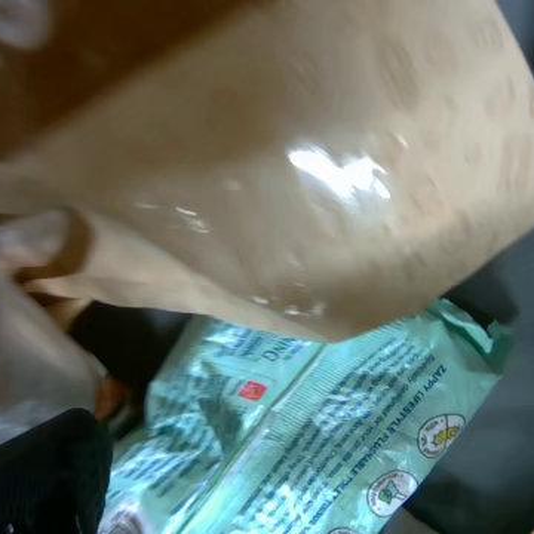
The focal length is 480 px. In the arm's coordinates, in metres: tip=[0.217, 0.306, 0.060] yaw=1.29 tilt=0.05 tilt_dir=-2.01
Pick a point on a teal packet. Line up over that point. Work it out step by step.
Teal packet: pixel (241, 401)
Where the gripper would land: (338, 330)
Offset right in the image ≈ -0.023 m
Offset up in the image ≈ -0.009 m
Image right, in the arm's axes = (cos(yaw), sin(yaw)) = (cos(1.29), sin(1.29)) = (0.277, 0.961)
Image up, in the arm's axes = (-sin(yaw), cos(yaw)) = (-0.961, 0.277)
Move = offset right × image right + offset up × image up = -0.023 × (0.277, 0.961) + (-0.009) × (-0.961, 0.277) = (0.002, -0.025) m
Target = tip + move = (0.217, 0.306) + (0.002, -0.025) = (0.219, 0.281) m
Length of the move = √(0.002² + (-0.025)²) = 0.025 m
Lined up already (within 0.02 m)? 0.025 ≥ 0.02, so no
